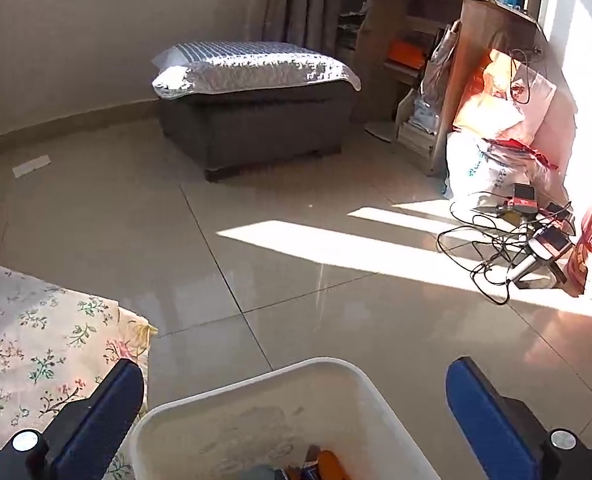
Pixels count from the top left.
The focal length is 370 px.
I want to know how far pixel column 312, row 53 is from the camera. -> Approximately 118.2 cm
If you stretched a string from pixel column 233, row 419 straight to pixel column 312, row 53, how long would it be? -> Approximately 119.1 cm
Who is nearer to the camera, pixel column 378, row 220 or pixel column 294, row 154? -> Pixel column 378, row 220
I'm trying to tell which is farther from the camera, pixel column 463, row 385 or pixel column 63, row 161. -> Pixel column 63, row 161
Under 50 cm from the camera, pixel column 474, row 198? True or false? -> False
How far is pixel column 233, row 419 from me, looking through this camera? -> Approximately 32.2 cm
